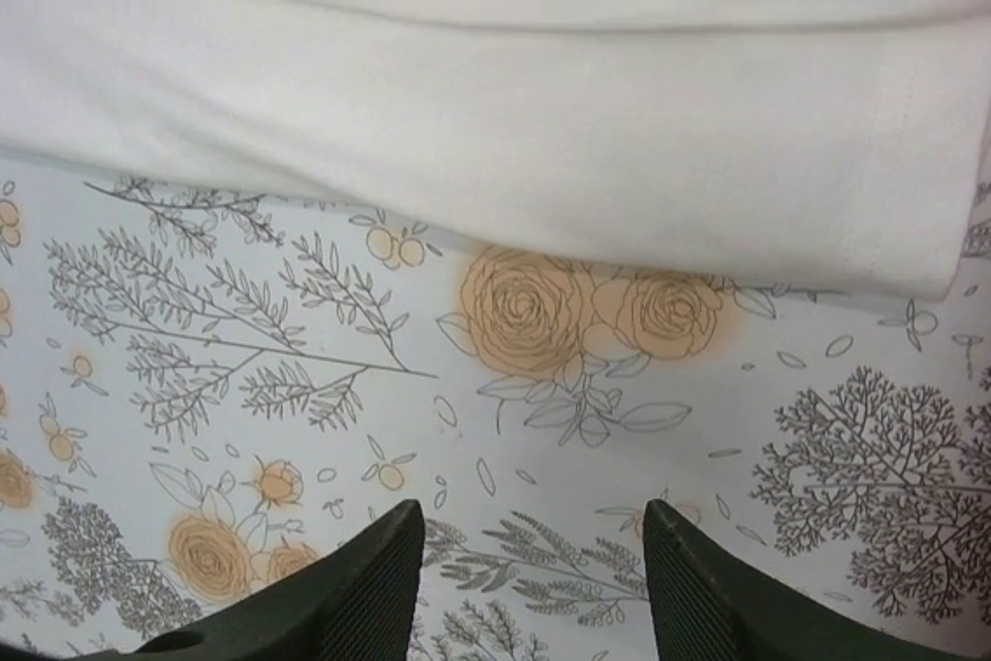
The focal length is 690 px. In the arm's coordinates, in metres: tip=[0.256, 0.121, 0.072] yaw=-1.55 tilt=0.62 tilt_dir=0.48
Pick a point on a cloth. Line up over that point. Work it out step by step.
Cloth: pixel (737, 140)
Going straight down, the gripper lands at: (596, 428)
Error right in the picture ≈ 0.035 m
Error up in the picture ≈ 0.078 m
Picture right, in the arm's axes = (cos(yaw), sin(yaw)) = (cos(-1.55), sin(-1.55)) = (0.021, -1.000)
Picture up, in the arm's axes = (-sin(yaw), cos(yaw)) = (1.000, 0.021)
Move = error right * picture right + error up * picture up = 0.035 * (0.021, -1.000) + 0.078 * (1.000, 0.021) = (0.079, -0.033) m
Goal = tip + move = (0.256, 0.121) + (0.079, -0.033) = (0.335, 0.088) m
Length of the move = sqrt(0.079^2 + (-0.033)^2) = 0.086 m
Already lined up (within 0.02 m)? 0.086 >= 0.02, so no
